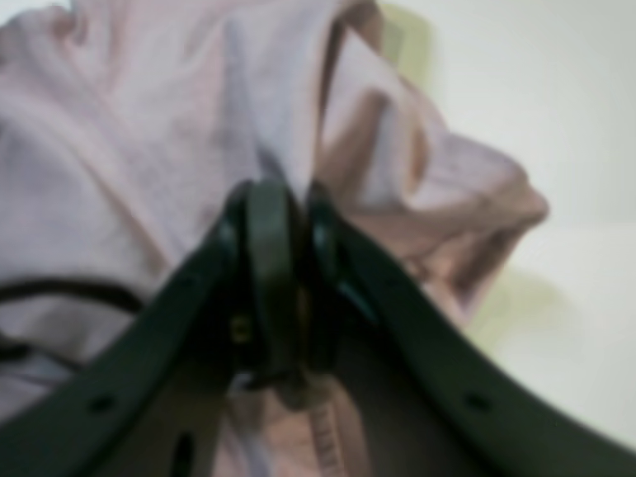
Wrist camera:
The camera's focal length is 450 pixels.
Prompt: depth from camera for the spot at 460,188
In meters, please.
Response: around 0.131 meters

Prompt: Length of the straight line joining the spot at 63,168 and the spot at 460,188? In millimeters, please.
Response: around 116 millimeters

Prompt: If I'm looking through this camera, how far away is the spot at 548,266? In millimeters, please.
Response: around 166 millimeters

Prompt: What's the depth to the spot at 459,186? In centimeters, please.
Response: around 13.1 centimeters

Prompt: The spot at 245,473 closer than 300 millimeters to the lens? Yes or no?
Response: yes

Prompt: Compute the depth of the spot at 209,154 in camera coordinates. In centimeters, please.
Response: around 13.8 centimeters

